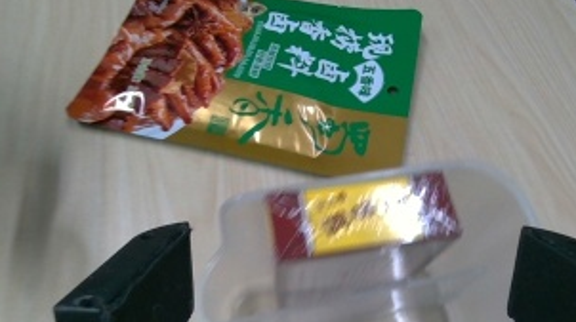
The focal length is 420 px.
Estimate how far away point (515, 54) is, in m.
0.346
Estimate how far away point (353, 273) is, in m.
0.148
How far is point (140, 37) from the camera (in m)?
0.312
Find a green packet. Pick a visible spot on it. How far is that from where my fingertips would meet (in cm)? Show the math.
Where the fingertips would meet: pixel (343, 239), depth: about 11.2 cm
Green packet: pixel (256, 77), depth: about 29.8 cm
Forward = object depth - fingertip depth = 29.8 - 11.2 = 18.6 cm
Right of the fingertips: about -4.8 cm
Down from the fingertips: about -10.6 cm
Straight-line distance = sqrt(forward^2 + right^2 + down^2) = sqrt(18.6^2 + (-4.8)^2 + (-10.6)^2) = 21.9 cm
